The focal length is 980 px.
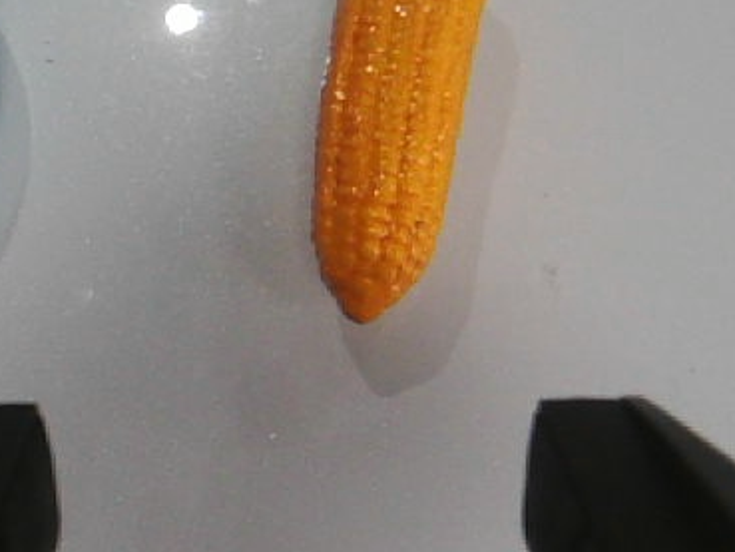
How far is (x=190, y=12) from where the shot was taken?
1.089ft

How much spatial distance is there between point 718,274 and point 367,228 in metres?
0.110

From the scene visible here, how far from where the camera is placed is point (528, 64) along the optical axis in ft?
1.068

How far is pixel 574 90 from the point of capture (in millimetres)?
323

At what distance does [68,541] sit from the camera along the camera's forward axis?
11.15 inches

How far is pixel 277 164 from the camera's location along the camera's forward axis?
0.317 m

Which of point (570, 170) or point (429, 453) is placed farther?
point (570, 170)

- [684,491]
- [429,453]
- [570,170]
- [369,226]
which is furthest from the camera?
[570,170]

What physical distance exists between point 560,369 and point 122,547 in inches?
5.41

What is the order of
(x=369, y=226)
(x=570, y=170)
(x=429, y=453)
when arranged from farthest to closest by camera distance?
(x=570, y=170) → (x=429, y=453) → (x=369, y=226)

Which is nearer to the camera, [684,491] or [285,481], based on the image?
[684,491]

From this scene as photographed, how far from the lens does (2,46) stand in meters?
0.328

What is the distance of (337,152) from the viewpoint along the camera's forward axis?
27.8 centimetres

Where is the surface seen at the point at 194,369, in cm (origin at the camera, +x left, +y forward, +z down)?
(5.3, 29.8, 2.9)

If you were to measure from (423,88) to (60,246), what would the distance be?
0.126 m

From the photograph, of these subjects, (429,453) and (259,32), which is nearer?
(429,453)

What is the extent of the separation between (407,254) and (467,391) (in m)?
0.049

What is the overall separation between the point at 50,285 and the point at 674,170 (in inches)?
7.81

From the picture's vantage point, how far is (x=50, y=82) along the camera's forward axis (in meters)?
0.324

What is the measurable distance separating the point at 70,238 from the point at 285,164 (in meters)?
0.074

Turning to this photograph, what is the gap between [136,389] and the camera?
296 mm

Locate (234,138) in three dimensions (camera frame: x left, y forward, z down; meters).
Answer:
(0.044, 0.319, -0.045)

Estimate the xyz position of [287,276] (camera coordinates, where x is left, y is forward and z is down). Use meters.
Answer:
(0.025, 0.306, 0.000)
